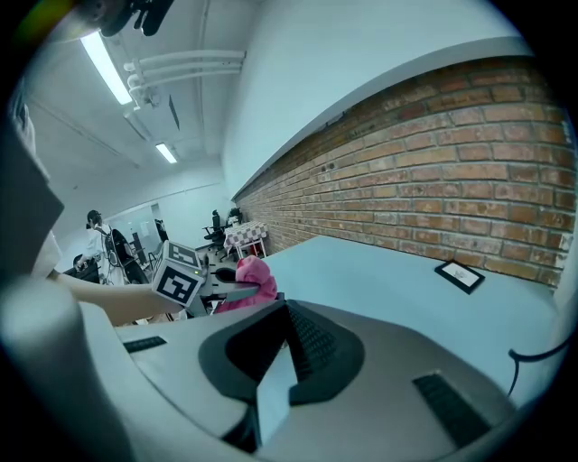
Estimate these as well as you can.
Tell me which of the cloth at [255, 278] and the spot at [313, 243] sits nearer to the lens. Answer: I'd say the cloth at [255, 278].
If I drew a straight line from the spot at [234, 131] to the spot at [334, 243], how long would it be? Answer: Around 2.228 metres, point to point.
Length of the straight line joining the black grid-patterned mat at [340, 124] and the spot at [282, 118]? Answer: I'd need a view that shows the black grid-patterned mat, and this one doesn't.
